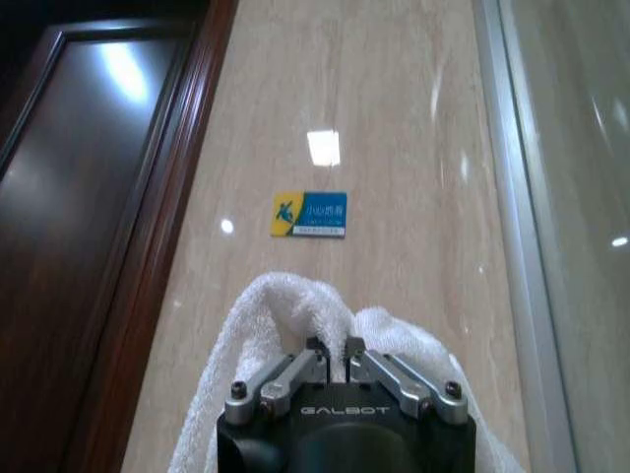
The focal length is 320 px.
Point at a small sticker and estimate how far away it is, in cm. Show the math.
Location: (302, 214)
Edges: (273, 213), (346, 215)
Apparent size = sqrt((346 - 273)^2 + (215 - 213)^2) = 73 px
Real size ≈ 11.0 cm
Depth = focal length * real size / apparent size = 320 * 11.0 / 73 = 48.2 cm
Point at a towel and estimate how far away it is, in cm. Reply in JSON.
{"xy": [283, 309], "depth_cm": 21.4}
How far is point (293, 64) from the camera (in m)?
0.585
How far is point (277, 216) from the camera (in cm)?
48.4
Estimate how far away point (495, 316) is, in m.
0.391
